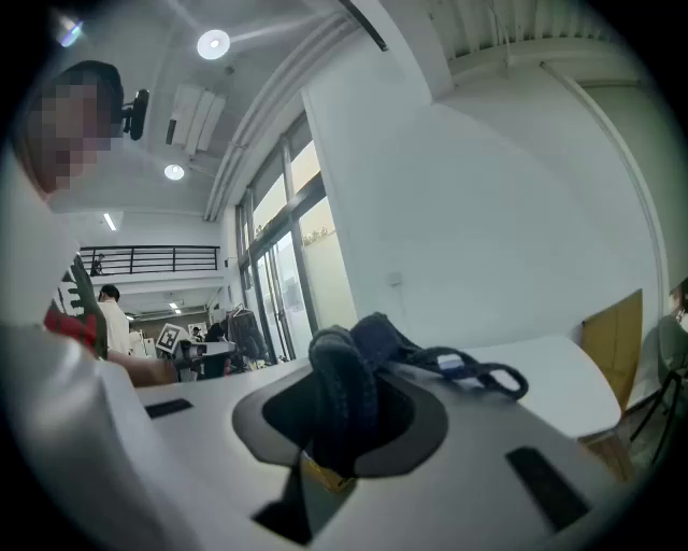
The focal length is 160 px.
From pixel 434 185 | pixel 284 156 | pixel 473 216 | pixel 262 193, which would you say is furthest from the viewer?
pixel 262 193

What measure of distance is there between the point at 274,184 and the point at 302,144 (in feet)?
3.071

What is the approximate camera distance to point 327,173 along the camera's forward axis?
1.436 metres

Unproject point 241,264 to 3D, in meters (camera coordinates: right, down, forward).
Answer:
(-2.613, -0.306, 3.627)

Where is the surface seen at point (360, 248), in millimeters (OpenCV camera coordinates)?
(113, -223, 1253)

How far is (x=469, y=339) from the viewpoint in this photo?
792 mm

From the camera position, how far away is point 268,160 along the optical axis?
3.131 meters

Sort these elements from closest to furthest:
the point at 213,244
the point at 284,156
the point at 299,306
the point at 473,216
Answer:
1. the point at 473,216
2. the point at 299,306
3. the point at 284,156
4. the point at 213,244

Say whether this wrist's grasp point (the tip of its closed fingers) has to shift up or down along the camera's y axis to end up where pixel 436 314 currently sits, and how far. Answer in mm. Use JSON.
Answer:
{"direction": "down", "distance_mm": 185}

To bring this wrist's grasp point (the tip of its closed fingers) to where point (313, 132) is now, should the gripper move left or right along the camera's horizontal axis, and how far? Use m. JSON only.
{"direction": "left", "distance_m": 0.391}

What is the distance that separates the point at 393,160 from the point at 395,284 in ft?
3.027

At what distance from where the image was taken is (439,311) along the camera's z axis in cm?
91.3

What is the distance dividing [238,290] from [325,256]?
3.004 metres

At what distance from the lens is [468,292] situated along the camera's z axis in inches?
31.65

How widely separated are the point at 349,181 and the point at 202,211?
554.8cm

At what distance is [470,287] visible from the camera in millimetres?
797

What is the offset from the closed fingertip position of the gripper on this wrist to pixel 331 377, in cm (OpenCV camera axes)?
(-0.1, 0.4, -2.4)

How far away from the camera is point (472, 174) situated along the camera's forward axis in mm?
732

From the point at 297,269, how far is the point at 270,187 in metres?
2.167

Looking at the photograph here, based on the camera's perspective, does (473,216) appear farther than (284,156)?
No

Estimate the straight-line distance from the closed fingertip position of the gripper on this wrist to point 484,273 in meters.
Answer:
1.010

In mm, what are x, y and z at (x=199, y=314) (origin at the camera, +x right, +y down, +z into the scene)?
(-4251, 1109, 3688)

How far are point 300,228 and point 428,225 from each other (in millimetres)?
1862

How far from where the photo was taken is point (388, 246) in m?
1.112

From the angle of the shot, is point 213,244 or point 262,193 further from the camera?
point 213,244

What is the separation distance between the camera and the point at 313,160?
214.4 cm

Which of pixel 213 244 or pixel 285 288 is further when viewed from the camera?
pixel 213 244
